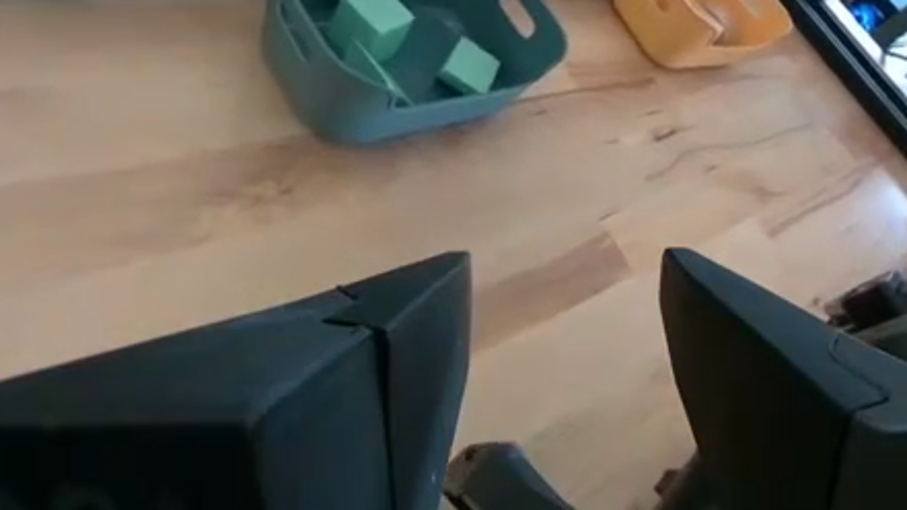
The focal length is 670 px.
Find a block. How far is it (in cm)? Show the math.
Pixel: (371, 21)
Edge pixels: (337, 7), (401, 39)
Span in the image = √((401 − 337)² + (39 − 7)²) = 72 px
True span ≈ 3.8 cm
Depth = focal length × true span / span in the image = 670 × 3.8 / 72 = 35.4 cm
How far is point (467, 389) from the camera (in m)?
0.294
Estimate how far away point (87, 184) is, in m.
0.261
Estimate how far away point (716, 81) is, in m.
0.582
